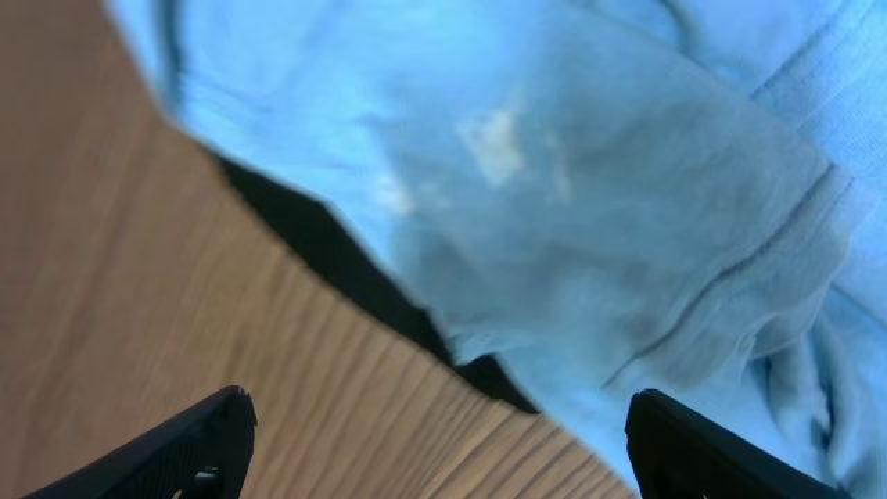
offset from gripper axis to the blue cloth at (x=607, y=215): 53 mm right, 22 mm up
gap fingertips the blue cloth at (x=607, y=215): 83 mm
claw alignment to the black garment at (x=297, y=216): 60 mm left, 5 mm up
